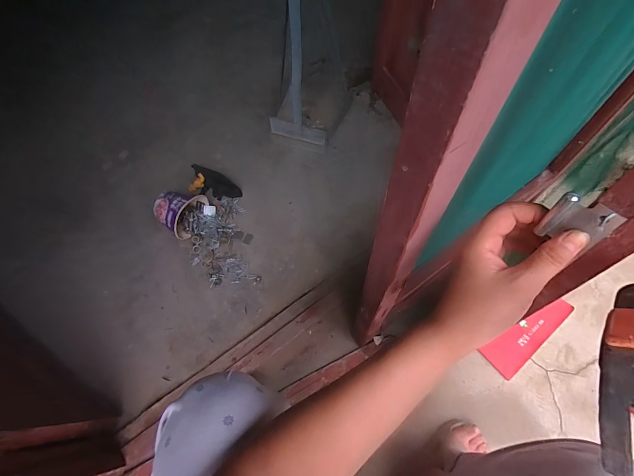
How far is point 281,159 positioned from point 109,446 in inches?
36.67

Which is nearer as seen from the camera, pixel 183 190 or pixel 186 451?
pixel 186 451

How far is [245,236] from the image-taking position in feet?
3.121

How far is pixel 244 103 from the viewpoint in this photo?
116.1 centimetres

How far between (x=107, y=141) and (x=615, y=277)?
169.7cm

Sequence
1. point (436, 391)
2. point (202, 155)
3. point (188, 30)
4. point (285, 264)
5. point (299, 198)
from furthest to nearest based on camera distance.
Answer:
point (188, 30), point (202, 155), point (299, 198), point (285, 264), point (436, 391)

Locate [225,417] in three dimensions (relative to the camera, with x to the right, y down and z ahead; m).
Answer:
(-0.091, 0.177, 0.294)

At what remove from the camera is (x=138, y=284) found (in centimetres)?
90.4

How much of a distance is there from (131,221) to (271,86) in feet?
2.379

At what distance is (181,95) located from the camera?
1.276 m

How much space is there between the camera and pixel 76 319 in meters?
0.995

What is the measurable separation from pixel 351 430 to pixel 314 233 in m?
0.719

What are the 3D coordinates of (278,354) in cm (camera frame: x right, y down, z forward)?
(-9.9, 29.7, 76.1)

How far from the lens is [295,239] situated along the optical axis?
94.1 centimetres

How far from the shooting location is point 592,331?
794 mm

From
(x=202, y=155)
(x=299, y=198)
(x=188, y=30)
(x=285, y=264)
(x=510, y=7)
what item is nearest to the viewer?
(x=510, y=7)

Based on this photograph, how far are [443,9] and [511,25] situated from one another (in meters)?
0.032

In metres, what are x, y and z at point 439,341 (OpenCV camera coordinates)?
(0.102, 0.087, 0.249)

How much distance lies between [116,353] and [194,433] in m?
0.922

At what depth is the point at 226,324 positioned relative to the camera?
0.825m

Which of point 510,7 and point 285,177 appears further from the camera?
point 285,177

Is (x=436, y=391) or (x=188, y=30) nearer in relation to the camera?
(x=436, y=391)

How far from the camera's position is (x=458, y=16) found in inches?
5.52
